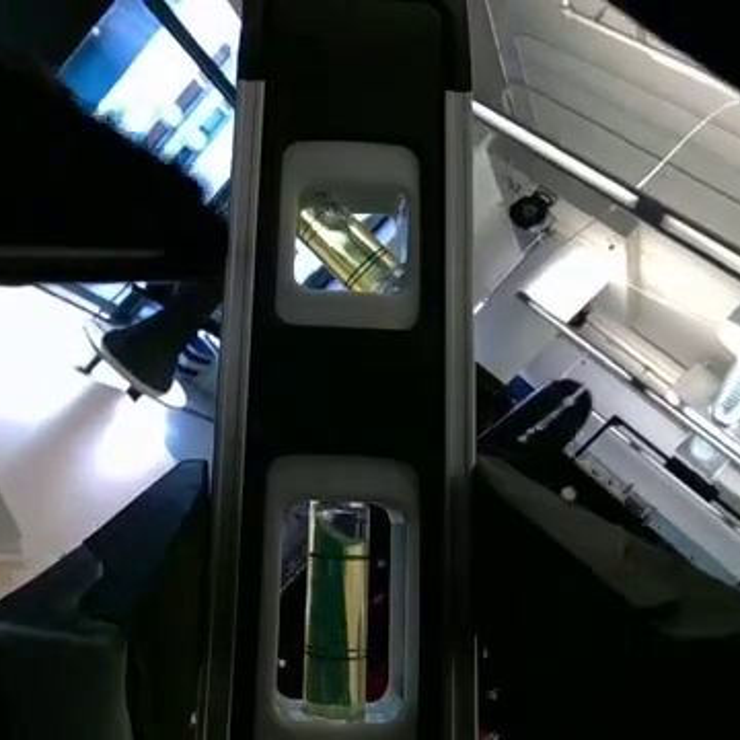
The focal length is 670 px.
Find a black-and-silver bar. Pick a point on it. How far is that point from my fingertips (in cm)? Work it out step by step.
Where the fingertips would meet: at (340, 485), depth: about 10.9 cm
Black-and-silver bar: at (352, 93), depth: about 10.9 cm
Forward = object depth - fingertip depth = 10.9 - 10.9 = 0.0 cm
Right of the fingertips: about 0.2 cm
Down from the fingertips: about -6.4 cm
Straight-line distance = sqrt(forward^2 + right^2 + down^2) = sqrt(0.0^2 + 0.2^2 + (-6.4)^2) = 6.4 cm
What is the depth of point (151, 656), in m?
0.068
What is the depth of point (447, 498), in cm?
9.7
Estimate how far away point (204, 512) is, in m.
0.089
